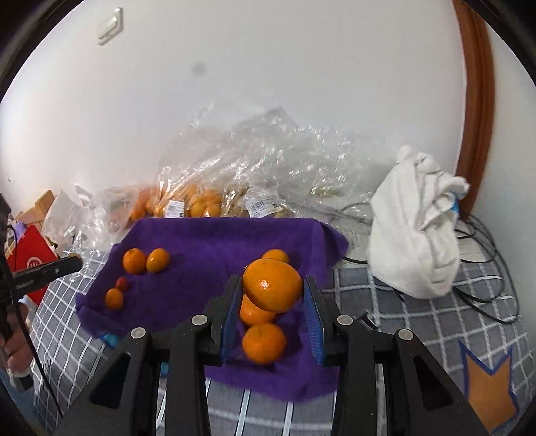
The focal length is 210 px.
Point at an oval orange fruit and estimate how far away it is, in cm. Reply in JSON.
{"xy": [272, 285], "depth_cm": 10.5}
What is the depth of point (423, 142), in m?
0.322
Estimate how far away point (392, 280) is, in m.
0.196
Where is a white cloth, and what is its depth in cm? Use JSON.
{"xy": [414, 252], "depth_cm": 17.6}
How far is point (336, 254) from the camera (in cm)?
26.4
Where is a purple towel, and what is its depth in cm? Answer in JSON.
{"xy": [207, 250], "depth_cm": 30.2}
